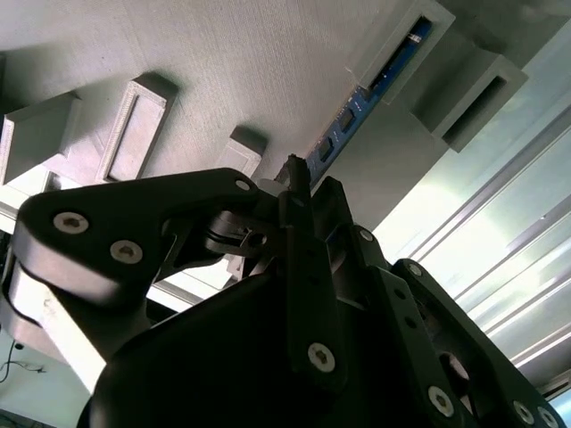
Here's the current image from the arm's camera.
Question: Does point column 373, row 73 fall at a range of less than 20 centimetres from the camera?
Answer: yes

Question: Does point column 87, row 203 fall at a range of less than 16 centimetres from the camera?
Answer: yes

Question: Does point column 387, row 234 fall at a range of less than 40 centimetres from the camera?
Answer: yes

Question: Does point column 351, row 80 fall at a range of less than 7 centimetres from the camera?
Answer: no

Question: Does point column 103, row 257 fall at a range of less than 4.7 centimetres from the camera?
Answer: no

